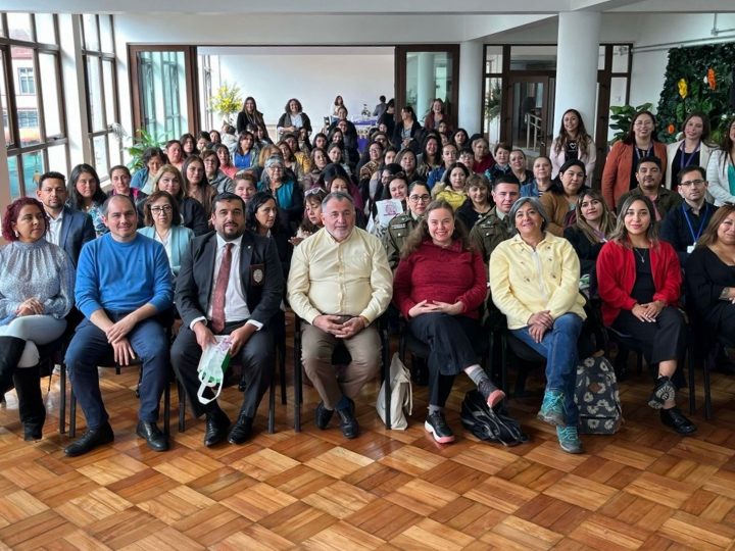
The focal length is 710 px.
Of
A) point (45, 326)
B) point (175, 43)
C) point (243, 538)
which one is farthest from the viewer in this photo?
point (175, 43)

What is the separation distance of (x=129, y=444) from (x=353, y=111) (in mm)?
20466

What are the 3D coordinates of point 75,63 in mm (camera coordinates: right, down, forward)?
(-4032, -2920, 9836)

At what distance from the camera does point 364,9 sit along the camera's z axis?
26.1 ft

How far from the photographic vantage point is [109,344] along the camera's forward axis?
3455 millimetres

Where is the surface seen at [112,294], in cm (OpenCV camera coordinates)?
(-129, 10, 360)

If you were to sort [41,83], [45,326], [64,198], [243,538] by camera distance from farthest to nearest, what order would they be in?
[41,83] → [64,198] → [45,326] → [243,538]

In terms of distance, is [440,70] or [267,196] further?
[440,70]

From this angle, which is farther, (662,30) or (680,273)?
(662,30)

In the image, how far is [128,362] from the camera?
3.43 m

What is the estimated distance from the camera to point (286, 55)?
72.5 ft

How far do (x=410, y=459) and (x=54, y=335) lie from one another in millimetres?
1864

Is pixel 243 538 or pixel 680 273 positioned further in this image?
pixel 680 273

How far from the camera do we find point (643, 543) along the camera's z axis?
8.59 feet

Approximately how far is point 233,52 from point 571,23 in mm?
13392

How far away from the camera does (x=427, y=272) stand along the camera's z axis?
12.4 feet

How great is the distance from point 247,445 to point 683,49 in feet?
36.2

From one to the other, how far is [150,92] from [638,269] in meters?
11.3

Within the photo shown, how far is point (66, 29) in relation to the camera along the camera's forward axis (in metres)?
9.77

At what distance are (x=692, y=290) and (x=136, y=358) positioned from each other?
9.44ft

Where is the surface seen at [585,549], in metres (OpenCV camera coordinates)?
(0.79, 0.99, 2.58)

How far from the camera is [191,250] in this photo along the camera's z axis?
12.0 feet

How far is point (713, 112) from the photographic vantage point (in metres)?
10.6
